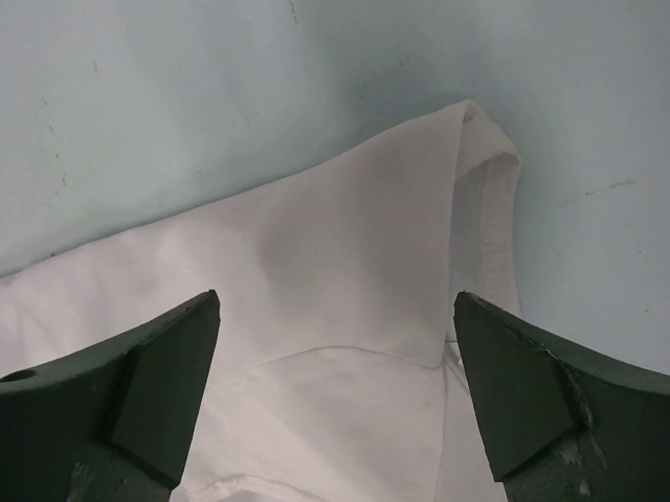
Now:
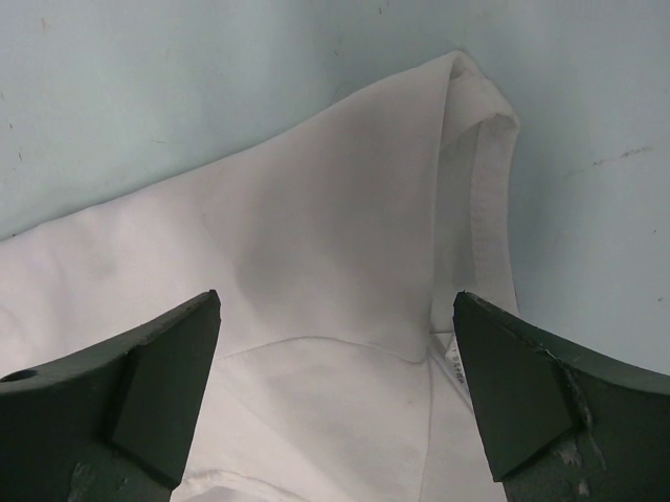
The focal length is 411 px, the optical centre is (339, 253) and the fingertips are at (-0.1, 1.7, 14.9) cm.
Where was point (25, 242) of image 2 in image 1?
[67, 260]
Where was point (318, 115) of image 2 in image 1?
[348, 152]
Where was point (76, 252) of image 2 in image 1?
[117, 270]
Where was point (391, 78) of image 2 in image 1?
[411, 122]
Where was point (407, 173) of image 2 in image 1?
[426, 202]
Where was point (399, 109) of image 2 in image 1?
[418, 148]
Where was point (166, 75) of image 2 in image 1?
[206, 113]
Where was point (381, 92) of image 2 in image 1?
[403, 133]
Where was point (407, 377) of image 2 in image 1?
[424, 381]
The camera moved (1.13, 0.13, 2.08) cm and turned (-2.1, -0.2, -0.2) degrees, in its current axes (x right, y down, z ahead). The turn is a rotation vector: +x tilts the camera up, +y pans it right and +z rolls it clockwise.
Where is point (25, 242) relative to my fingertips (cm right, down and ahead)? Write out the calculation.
Same point in image 1: (67, 260)
Lens distortion: small
With the camera's turn undone = (67, 260) rotated by (2.1, 0.2, 0.2) degrees = (69, 244)
Shift in x = 69 - 25 = 44 px
Pixels from centre = 69 - 339 = -270 px
Depth = (focal length · move right - pixels from centre · move ahead) / shift = (411 · 1.13 - (-270) · 2.08) / 44 = (464.43 - (-561.6)) / 44 = 1026.03 / 44 = 23.3 cm
Right of the camera ≈ -18.1 cm
Down from the camera ≈ -0.7 cm
Offset = (right, down, depth) - fingertips = (-18.1, -0.7, 23.3) - (-0.1, 1.7, 14.9) = (-18.0, -2.4, 8.4) cm
Is that point where the fingertips would close? no
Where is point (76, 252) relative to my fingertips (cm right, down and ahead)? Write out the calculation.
Same point in image 1: (117, 270)
Lens distortion: small
With the camera's turn undone = (117, 270) rotated by (2.1, 0.2, 0.2) degrees = (119, 254)
Shift in x = 119 - 76 = 43 px
Pixels from centre = 119 - 339 = -220 px
Depth = (focal length · move right - pixels from centre · move ahead) / shift = (411 · 1.13 - (-220) · 2.08) / 43 = (464.43 - (-457.6)) / 43 = 922.03 / 43 = 21.4 cm
Right of the camera ≈ -13.9 cm
Down from the camera ≈ -0.1 cm
Offset = (right, down, depth) - fingertips = (-13.9, -0.1, 21.4) - (-0.1, 1.7, 14.9) = (-13.8, -1.8, 6.5) cm
Is that point where the fingertips would close? no
